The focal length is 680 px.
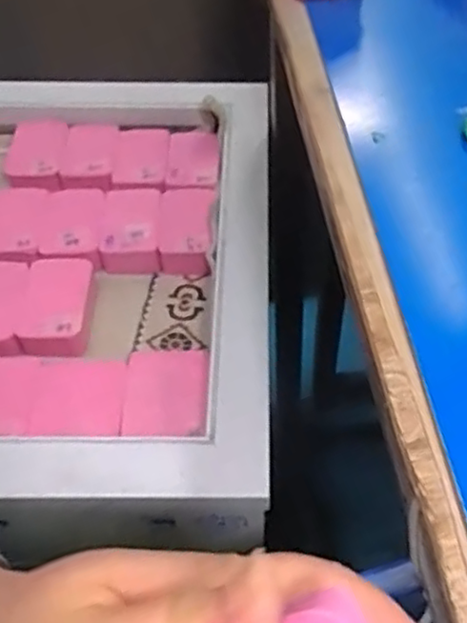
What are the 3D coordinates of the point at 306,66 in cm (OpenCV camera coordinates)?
(4.1, -13.8, 37.2)

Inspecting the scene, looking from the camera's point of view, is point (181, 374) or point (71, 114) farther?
point (71, 114)

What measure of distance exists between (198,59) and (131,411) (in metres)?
0.576

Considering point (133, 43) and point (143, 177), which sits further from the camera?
point (133, 43)

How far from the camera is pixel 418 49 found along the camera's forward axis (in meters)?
0.375

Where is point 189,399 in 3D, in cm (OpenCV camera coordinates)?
(-2.9, 5.8, 45.4)

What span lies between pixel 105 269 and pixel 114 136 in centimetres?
14.6

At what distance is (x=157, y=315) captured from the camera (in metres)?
0.524

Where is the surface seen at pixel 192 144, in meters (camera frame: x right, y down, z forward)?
(-0.036, -0.151, 0.603)

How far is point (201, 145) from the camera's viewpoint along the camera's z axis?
23.69 inches

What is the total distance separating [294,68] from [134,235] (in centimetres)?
20.5

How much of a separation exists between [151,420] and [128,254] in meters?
0.145

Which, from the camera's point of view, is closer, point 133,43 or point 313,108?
point 313,108

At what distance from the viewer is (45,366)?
0.488 meters

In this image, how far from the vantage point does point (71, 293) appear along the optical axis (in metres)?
0.503

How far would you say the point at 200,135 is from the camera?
61.0 centimetres

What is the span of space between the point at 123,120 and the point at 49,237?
15.3cm

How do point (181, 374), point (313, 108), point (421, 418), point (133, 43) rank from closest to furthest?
point (421, 418), point (313, 108), point (181, 374), point (133, 43)

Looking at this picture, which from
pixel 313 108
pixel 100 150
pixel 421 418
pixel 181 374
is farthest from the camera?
pixel 100 150

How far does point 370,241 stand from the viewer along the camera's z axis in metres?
0.296

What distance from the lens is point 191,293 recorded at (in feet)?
1.751

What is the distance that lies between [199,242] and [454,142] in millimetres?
244

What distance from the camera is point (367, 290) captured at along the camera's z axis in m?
0.276
